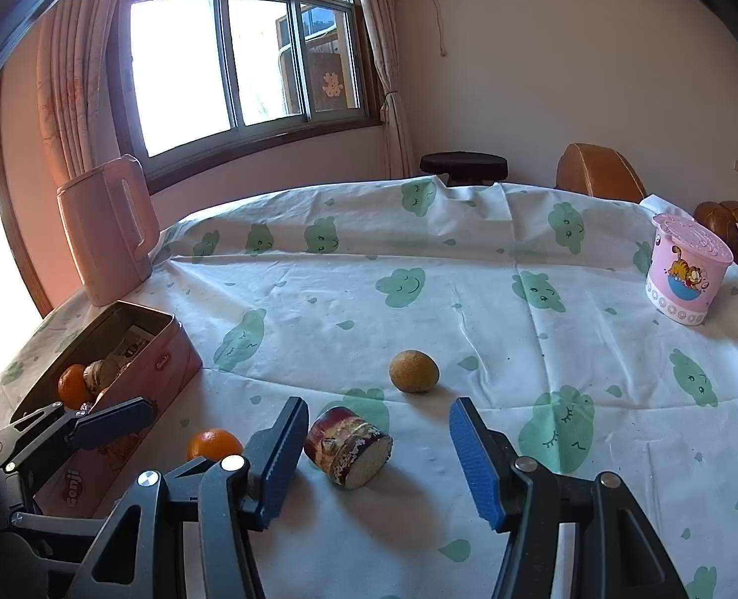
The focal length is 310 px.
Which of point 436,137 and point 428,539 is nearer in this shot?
point 428,539

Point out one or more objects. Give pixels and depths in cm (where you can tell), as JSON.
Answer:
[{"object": "pink cartoon cup", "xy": [687, 275]}, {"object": "pink kettle", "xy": [107, 230]}, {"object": "cut fruit chunk", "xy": [348, 449], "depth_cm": 11.8}]

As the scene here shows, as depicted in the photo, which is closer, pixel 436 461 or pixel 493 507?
pixel 493 507

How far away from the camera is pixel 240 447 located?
0.136m

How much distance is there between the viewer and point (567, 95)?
143.8 centimetres

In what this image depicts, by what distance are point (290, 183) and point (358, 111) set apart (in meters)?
0.906

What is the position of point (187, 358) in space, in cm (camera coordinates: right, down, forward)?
(-14.2, 4.3, 20.4)

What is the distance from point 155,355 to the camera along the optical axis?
17.7 centimetres

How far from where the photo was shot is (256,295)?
0.957ft

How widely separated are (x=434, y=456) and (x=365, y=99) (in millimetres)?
2336

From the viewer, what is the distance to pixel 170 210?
40.14 inches

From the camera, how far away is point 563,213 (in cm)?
28.3

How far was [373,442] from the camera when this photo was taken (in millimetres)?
121

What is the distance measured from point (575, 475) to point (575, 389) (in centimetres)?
5.8

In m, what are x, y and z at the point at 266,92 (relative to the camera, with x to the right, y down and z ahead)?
(-0.566, -1.152, 1.333)

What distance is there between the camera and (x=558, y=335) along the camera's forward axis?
194 millimetres

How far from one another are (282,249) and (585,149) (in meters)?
1.337

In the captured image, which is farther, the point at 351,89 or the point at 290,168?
the point at 351,89
